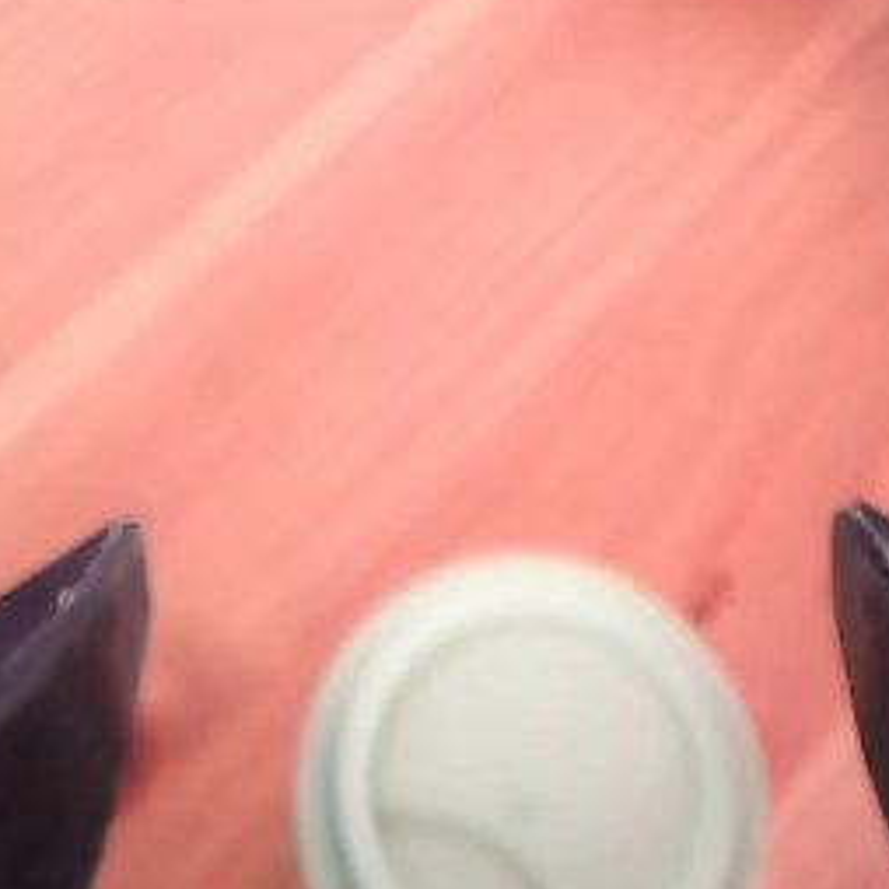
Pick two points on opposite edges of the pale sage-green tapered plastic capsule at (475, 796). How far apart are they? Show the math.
Physical span ≈ 3.6 cm
Edges: (295, 796), (764, 796)
Span in pixels = 764 - 295 = 469 px
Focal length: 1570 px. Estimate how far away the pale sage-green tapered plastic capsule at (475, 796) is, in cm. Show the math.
Distance = focal length * physical span / span in pixels = 1570 * 3.6 / 469 = 12.1 cm
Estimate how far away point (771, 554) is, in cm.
17.3
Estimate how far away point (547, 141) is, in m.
0.201
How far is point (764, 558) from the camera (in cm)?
17.3
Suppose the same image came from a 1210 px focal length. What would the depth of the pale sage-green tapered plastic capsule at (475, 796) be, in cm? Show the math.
Distance = focal length * physical span / span in pixels = 1210 * 3.6 / 469 = 9.3 cm
